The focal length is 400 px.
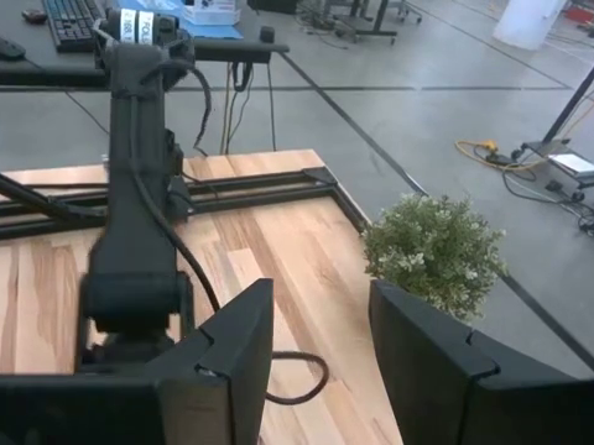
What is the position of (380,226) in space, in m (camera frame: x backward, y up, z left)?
(-0.585, -0.006, -0.120)

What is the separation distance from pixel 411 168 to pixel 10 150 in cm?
239.2

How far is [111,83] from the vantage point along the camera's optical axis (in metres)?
0.313

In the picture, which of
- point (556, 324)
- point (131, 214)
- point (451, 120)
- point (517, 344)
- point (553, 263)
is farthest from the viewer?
point (451, 120)

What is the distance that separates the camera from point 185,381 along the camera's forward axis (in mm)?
39

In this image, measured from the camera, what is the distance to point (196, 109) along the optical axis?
104.37 inches

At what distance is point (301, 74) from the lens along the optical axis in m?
3.615

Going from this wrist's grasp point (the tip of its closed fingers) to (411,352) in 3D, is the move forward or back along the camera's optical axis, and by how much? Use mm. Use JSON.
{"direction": "back", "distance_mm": 30}

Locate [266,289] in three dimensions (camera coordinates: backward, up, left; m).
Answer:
(-0.097, -0.016, 0.007)

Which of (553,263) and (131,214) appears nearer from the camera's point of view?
(131,214)

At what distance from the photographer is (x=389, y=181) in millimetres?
2557

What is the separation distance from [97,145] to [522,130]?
3427 millimetres

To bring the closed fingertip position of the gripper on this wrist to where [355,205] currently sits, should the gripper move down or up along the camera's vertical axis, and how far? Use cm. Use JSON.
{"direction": "up", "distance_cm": 5.4}

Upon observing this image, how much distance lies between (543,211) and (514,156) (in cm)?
54.7

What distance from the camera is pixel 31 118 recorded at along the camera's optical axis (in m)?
2.336

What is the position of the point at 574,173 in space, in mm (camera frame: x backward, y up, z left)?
(-2804, 337, -1915)

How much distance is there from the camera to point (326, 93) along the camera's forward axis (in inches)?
133.79

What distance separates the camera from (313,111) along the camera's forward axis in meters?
3.076

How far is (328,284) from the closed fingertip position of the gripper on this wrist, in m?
0.582

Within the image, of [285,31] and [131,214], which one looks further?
[285,31]

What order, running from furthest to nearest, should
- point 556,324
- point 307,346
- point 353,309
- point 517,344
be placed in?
point 556,324 → point 517,344 → point 353,309 → point 307,346

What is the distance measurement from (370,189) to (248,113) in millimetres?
1061

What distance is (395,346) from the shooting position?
0.287 ft

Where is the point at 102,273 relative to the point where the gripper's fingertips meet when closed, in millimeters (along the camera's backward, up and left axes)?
(-174, -18, 148)

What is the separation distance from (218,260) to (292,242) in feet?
0.476

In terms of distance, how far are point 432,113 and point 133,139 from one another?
3.546 m

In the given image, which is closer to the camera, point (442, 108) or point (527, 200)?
point (527, 200)
